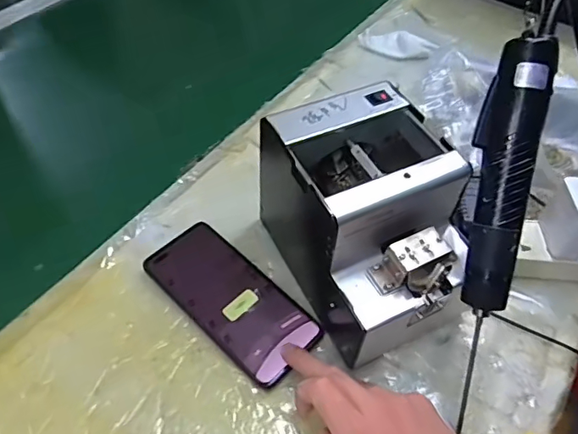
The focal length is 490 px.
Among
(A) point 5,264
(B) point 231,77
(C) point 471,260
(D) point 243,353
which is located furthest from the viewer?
(B) point 231,77

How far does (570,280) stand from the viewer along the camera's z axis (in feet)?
1.551

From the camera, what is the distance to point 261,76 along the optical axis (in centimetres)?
97.8

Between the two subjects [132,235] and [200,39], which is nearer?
[132,235]

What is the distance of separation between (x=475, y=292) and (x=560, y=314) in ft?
0.496

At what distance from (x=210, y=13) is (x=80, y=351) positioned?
802 millimetres

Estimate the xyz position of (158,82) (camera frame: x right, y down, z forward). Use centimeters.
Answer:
(-28.9, -29.7, 107.5)

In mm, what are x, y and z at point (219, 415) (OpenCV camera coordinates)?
(-55, 155, 380)

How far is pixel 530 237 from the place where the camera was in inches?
18.66

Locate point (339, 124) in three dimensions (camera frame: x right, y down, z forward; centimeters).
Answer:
(4.1, -7.6, 40.0)

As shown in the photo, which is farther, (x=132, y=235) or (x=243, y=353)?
(x=132, y=235)

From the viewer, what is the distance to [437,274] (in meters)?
0.382

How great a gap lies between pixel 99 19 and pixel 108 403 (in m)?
0.902

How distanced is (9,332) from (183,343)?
5.84 inches

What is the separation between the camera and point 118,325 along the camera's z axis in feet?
1.379

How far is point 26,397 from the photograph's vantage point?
0.379 metres

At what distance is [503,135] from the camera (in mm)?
354

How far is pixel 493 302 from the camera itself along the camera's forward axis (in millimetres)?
360

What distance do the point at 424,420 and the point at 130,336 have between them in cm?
24.4

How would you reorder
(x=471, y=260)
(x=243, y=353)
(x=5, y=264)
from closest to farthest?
(x=471, y=260)
(x=243, y=353)
(x=5, y=264)

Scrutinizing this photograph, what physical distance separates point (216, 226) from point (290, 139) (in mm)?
148

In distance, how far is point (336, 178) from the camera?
443 millimetres
